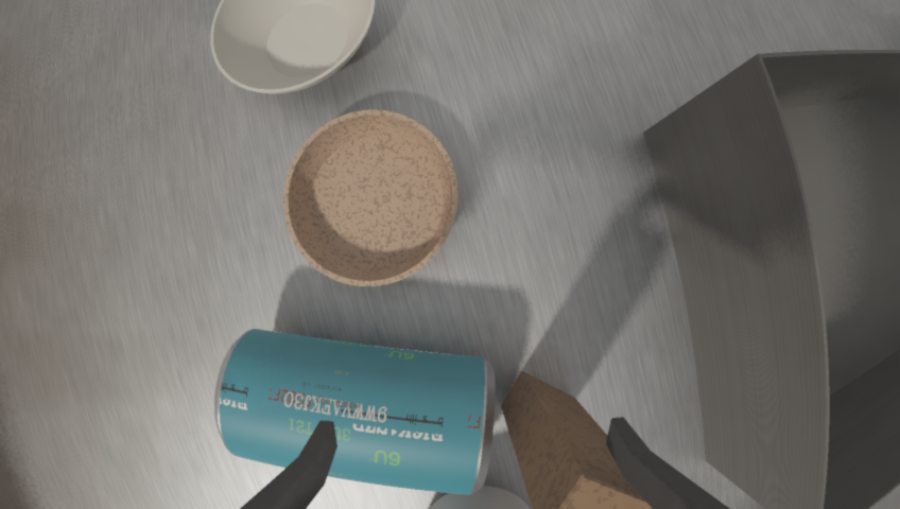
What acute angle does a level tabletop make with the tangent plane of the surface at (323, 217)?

approximately 0 degrees

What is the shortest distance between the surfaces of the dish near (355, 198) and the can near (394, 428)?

approximately 2.7 centimetres

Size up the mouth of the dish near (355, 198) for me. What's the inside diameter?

approximately 8.1 centimetres

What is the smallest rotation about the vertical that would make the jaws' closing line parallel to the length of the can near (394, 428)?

approximately 5 degrees

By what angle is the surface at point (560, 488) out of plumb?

approximately 0 degrees

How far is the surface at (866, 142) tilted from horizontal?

approximately 0 degrees

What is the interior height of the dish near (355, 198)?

approximately 2.0 centimetres

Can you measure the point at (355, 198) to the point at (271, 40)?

approximately 11.5 centimetres

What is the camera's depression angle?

approximately 89 degrees

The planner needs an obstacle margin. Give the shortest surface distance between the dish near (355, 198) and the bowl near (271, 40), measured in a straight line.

approximately 2.1 centimetres

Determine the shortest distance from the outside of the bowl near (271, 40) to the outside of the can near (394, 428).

approximately 11.7 centimetres

